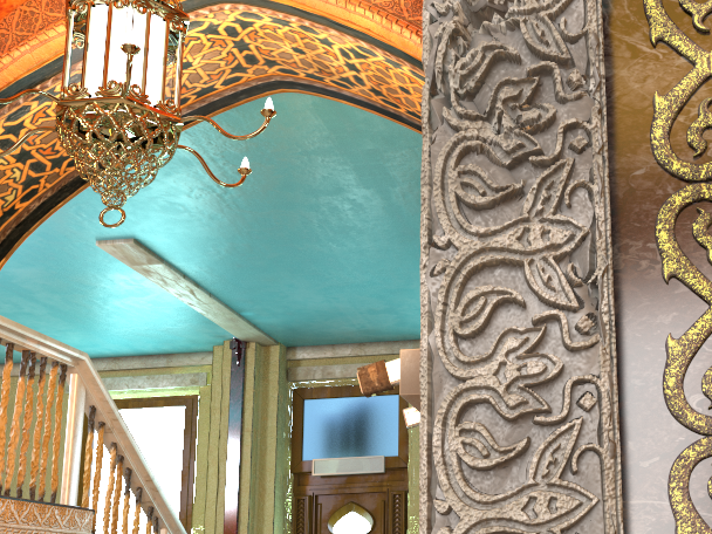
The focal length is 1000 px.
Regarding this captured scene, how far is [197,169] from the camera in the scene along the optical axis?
7.95m

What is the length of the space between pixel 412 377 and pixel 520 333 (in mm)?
4353

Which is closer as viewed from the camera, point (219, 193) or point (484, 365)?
point (484, 365)

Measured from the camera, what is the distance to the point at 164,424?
13.5 m

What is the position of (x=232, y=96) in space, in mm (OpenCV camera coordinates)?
(-749, -1033, 6553)

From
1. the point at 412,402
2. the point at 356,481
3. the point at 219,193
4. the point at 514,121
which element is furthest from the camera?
the point at 356,481

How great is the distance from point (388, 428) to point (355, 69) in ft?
24.8

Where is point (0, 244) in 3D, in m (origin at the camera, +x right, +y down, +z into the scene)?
(-2.10, -0.11, 6.59)

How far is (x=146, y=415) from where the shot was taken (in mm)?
13580

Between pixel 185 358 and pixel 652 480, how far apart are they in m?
12.6

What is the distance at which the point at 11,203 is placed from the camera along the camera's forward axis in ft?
21.1

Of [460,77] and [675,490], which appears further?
[460,77]

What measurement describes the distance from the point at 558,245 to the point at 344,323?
428 inches

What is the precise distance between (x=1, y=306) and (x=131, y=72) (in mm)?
8340

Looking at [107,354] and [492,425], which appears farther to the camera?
[107,354]

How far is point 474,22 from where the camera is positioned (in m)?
1.40

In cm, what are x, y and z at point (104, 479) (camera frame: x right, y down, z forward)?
(-313, 275, 1344)

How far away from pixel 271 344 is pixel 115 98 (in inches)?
352

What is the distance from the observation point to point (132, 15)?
4.25m

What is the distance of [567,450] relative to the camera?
3.70 feet

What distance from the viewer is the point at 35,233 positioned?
9365 millimetres

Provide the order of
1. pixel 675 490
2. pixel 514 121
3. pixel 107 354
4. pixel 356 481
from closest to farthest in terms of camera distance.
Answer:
pixel 675 490
pixel 514 121
pixel 356 481
pixel 107 354

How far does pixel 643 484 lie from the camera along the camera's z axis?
3.92ft
